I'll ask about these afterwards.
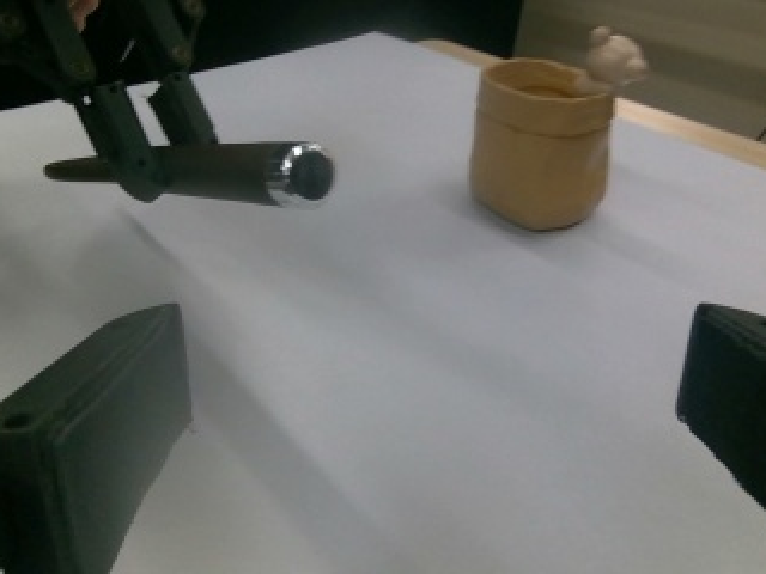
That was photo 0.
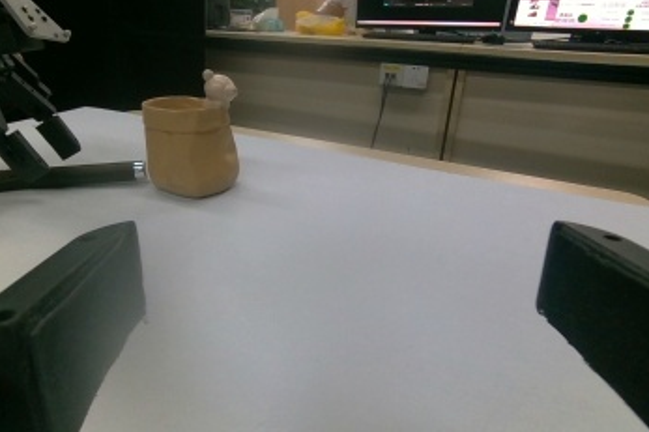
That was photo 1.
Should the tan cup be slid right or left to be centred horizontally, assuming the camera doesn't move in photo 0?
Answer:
Left
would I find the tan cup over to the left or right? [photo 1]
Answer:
Left
